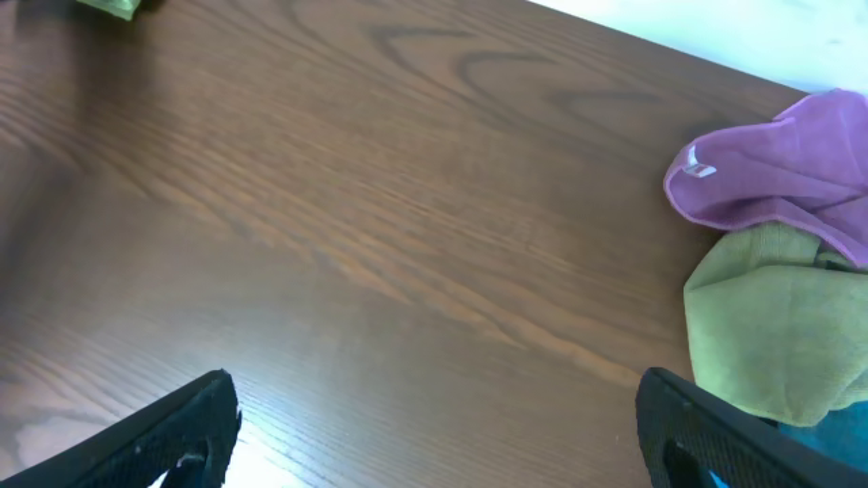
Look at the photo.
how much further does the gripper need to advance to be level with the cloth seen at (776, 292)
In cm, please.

23.5 cm.

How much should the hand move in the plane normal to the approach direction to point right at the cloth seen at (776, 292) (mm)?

279 mm right, then 113 mm down.

